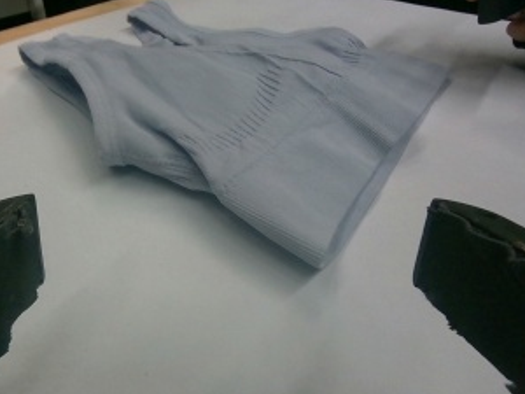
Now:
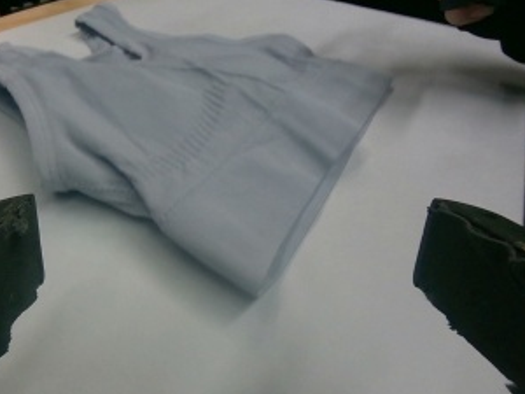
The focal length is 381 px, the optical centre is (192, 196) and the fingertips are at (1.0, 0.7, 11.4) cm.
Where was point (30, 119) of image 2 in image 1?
[91, 97]
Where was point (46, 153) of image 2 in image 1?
[107, 127]
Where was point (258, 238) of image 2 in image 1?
[317, 214]
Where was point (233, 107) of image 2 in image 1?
[289, 90]
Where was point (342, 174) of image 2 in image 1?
[400, 159]
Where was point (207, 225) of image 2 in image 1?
[267, 197]
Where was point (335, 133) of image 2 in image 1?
[393, 120]
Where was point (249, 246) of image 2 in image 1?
[309, 219]
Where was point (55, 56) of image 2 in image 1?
[112, 43]
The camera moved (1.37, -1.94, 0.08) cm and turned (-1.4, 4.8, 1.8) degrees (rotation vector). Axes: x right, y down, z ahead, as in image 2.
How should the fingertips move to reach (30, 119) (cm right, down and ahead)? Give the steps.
Match in image 1: (91, 97)
Lens distortion: small
With the camera's turn undone = (91, 97) rotated by (1.4, -4.8, -1.8) degrees = (52, 88)
Parallax in y = 88 - 119 = -31 px
Pixels from centre = 88 - 196 = -108 px
Depth = (focal length * move down - pixels from centre * move ahead) / parallax = (381 * (-1.94) - (-108) * 0.08) / (-31) = (-739.14 - (-8.64)) / (-31) = -730.5 / (-31) = 23.6 cm
Right of the camera = (x - centre x) * depth / focal length = (30 - 192) * 23.6 / 381 = -10.0 cm
Down from the camera = (y - centre y) * depth / focal length = (119 - 196) * 23.6 / 381 = -4.8 cm
Offset = (right, down, depth) - fingertips = (-10.0, -4.8, 23.6) - (1.0, 0.7, 11.4) = (-11.0, -5.5, 12.2) cm
If I closed now, would that point be between the fingertips? no
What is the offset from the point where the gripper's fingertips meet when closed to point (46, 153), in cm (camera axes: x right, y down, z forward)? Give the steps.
Match in image 1: (107, 127)
Lens distortion: small
With the camera's turn undone = (107, 127) rotated by (1.4, -4.8, -1.8) degrees = (70, 119)
Parallax in y = 119 - 153 = -34 px
Pixels from centre = 119 - 196 = -77 px
Depth = (focal length * move down - pixels from centre * move ahead) / parallax = (381 * (-1.94) - (-77) * 0.08) / (-34) = (-739.14 - (-6.16)) / (-34) = -732.98 / (-34) = 21.6 cm
Right of the camera = (x - centre x) * depth / focal length = (46 - 192) * 21.6 / 381 = -8.3 cm
Down from the camera = (y - centre y) * depth / focal length = (153 - 196) * 21.6 / 381 = -2.4 cm
Offset = (right, down, depth) - fingertips = (-8.3, -2.4, 21.6) - (1.0, 0.7, 11.4) = (-9.3, -3.1, 10.2) cm
If I closed now, would that point be between the fingertips? no
